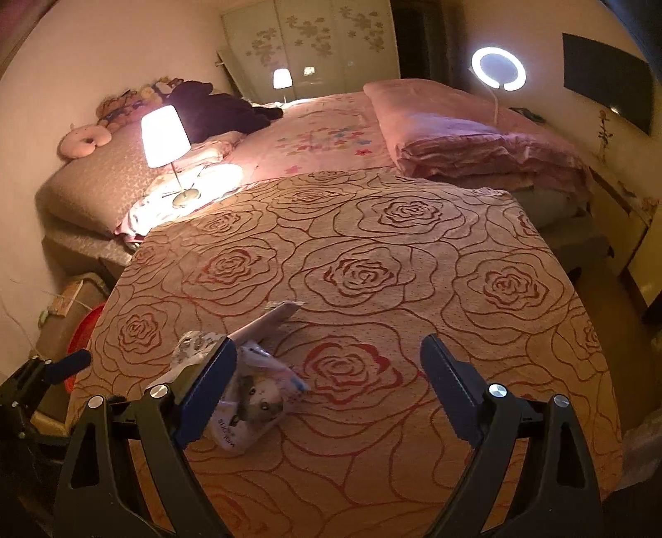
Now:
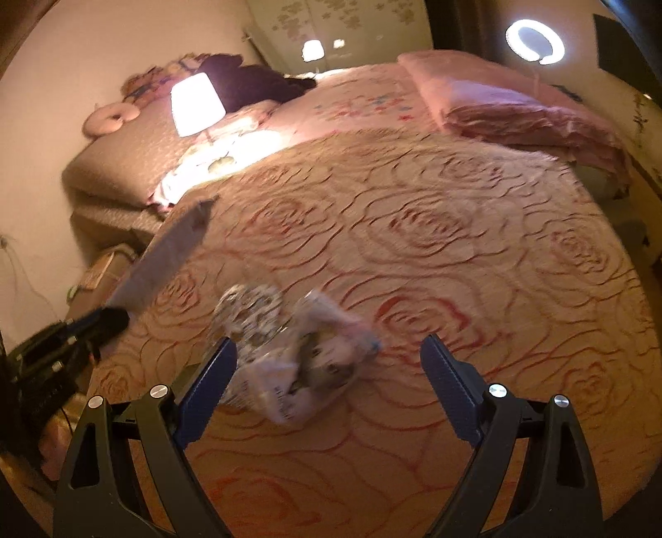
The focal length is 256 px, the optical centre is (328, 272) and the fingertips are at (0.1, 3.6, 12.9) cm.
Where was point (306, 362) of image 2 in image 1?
[243, 399]
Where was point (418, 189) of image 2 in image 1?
[355, 237]
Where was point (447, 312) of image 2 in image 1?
[370, 356]
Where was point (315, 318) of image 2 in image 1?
[251, 364]
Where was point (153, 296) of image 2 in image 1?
[121, 335]
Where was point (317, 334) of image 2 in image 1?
[253, 377]
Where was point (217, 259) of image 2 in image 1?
[175, 304]
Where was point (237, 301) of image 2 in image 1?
[191, 345]
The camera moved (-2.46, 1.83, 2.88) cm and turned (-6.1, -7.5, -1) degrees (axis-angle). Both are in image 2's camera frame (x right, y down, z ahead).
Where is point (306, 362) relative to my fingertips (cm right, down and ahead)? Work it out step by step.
In image 1: (243, 399)
Lens distortion: too large to triangulate
Estimated depth ~ 13.3 cm
Right of the camera ~ -1.2 cm
Down from the camera ~ 4.9 cm
Offset = (right, down, depth) - fingertips = (-1.2, 4.9, 13.3) - (0.1, 3.6, 12.9) = (-1.3, 1.3, 0.4) cm
Between the fingers? maybe
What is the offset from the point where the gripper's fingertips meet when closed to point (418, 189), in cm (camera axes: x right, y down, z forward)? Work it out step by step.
In image 1: (355, 237)
Lens distortion: too large to triangulate
Estimated depth ~ 23.5 cm
Right of the camera ~ 8.9 cm
Down from the camera ~ -8.3 cm
Offset = (right, down, depth) - fingertips = (8.9, -8.3, 23.5) - (0.1, 3.6, 12.9) = (8.8, -11.9, 10.6) cm
Between the fingers? no
